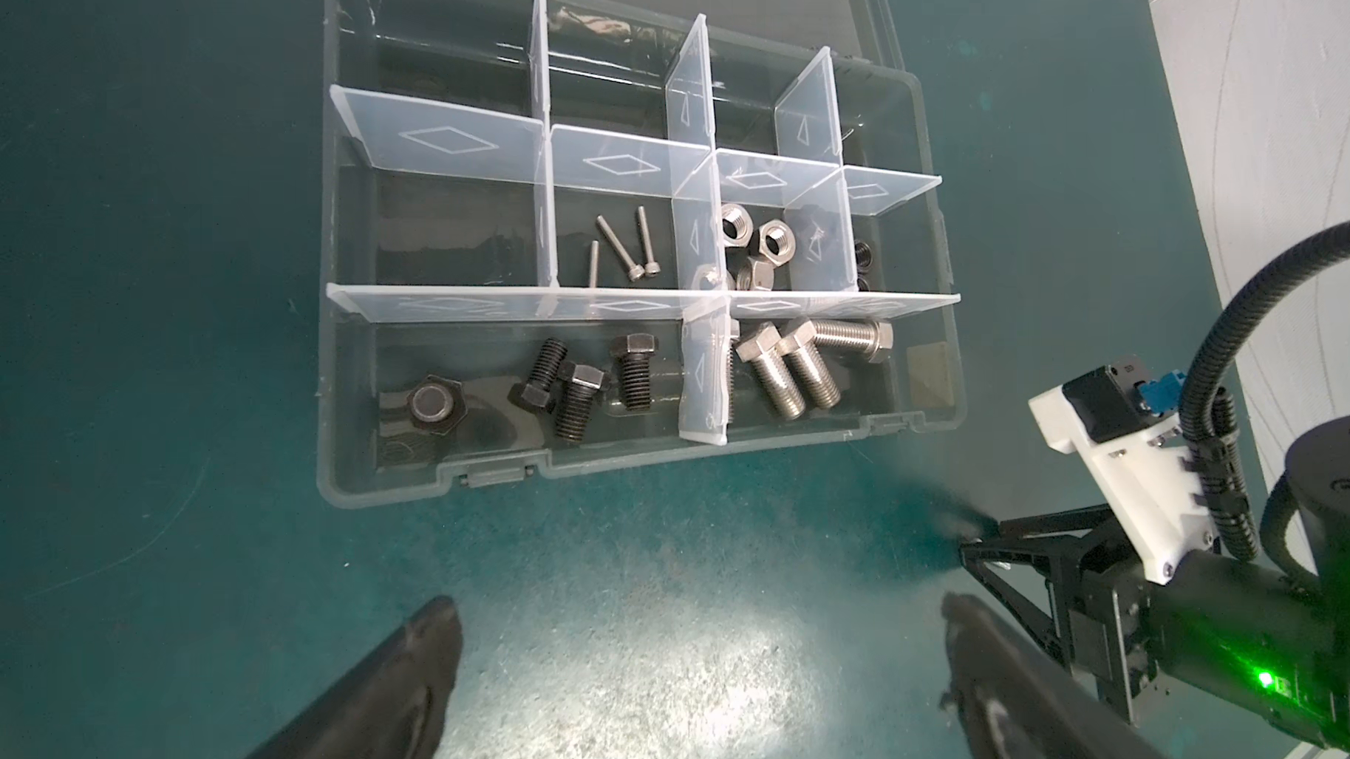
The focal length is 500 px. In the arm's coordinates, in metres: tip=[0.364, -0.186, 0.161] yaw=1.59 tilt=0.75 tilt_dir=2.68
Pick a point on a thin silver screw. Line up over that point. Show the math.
Thin silver screw: at (652, 266)
Spot straight below the gripper: (567, 525)
Error right in the image ≈ 0.037 m
Error up in the image ≈ 0.119 m
Image right, in the arm's axes = (cos(yaw), sin(yaw)) = (cos(1.59), sin(1.59)) = (-0.019, 1.000)
Image up, in the arm's axes = (-sin(yaw), cos(yaw)) = (-1.000, -0.019)
Move = error right * image right + error up * image up = 0.037 * (-0.019, 1.000) + 0.119 * (-1.000, -0.019) = (-0.120, 0.035) m
New position = tip + move = (0.364, -0.186) + (-0.120, 0.035) = (0.244, -0.151) m
Length of the move = sqrt((-0.120)^2 + 0.035^2) = 0.125 m
Already lined up (within 0.02 m)? 0.125 >= 0.02, so no
